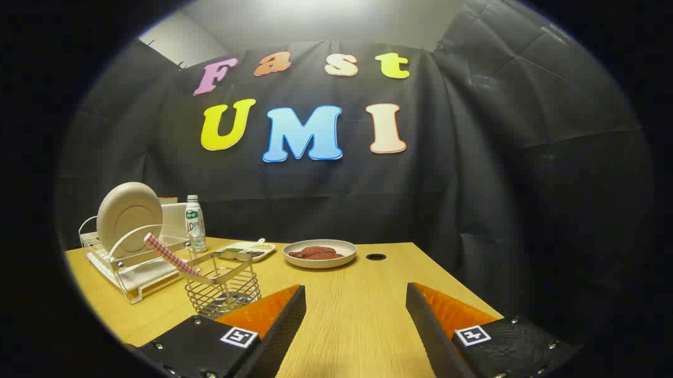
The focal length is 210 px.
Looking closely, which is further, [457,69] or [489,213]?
[457,69]

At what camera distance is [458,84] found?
0.456 m

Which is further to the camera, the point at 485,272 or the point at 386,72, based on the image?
the point at 386,72

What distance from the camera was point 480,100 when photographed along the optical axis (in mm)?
423

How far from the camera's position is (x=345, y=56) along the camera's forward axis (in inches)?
19.45

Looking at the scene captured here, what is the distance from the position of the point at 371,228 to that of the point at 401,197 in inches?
4.25

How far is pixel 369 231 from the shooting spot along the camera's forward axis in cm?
45.3

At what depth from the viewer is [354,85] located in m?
0.482

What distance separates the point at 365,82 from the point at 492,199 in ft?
1.534

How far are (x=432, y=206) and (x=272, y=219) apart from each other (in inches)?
14.85

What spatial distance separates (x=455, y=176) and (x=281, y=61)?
2.055 ft

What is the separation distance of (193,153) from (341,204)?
0.450 m

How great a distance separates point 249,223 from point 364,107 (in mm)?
426

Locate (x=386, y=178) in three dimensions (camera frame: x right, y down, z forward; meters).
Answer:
(0.114, -0.030, 0.459)

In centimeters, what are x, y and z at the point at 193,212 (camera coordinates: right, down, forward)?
(-28.1, 4.4, 33.0)

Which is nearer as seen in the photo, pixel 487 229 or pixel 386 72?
pixel 487 229

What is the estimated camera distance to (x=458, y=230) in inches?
16.65

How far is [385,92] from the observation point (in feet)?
1.571

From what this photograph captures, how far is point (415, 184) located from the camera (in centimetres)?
45.5

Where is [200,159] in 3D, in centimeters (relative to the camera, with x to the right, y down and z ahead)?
(-37.6, -10.1, 47.3)

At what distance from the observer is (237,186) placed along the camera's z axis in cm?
46.5
